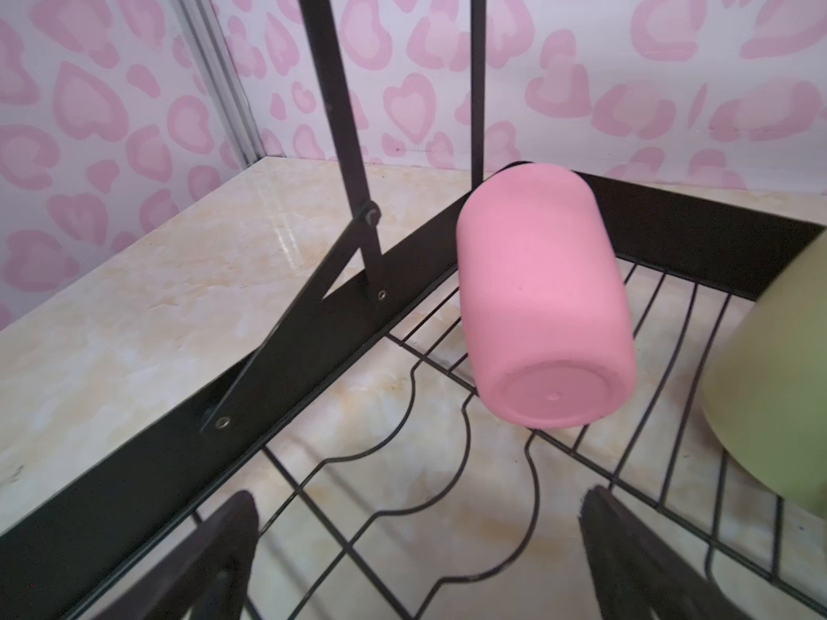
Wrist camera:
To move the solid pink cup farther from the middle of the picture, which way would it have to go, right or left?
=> right
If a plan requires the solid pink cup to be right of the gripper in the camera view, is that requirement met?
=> yes
